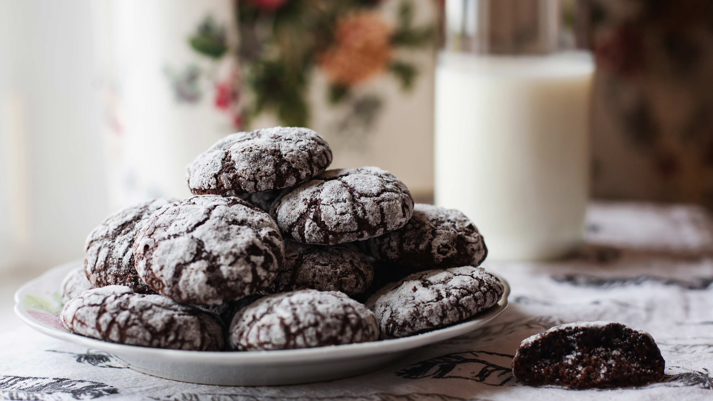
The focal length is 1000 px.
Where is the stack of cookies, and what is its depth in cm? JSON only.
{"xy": [279, 255], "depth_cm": 37.9}
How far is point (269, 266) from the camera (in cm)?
37.2
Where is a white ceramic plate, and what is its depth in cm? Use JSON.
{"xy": [232, 364], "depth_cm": 34.9}
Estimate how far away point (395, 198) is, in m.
0.406
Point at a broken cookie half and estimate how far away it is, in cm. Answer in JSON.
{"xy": [590, 357], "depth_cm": 38.4}
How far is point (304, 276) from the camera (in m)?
0.395
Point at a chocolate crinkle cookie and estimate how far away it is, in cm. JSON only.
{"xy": [141, 319], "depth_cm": 36.0}
